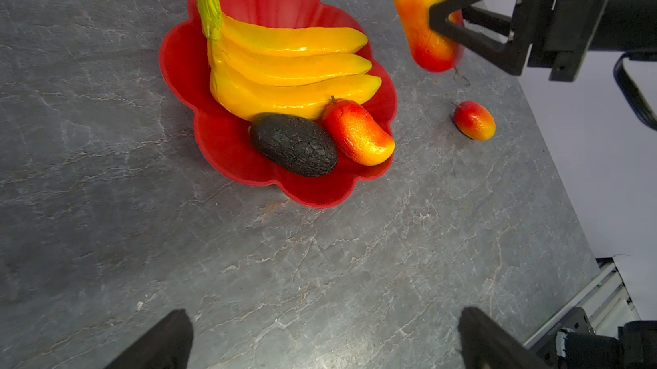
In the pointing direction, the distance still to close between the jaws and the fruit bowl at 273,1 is 31.0 centimeters.
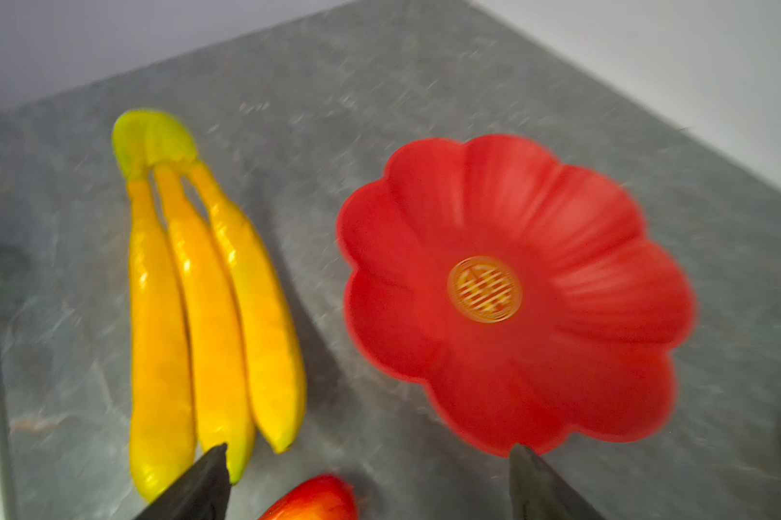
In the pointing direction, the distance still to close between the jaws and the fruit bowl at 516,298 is 17.9 centimeters.
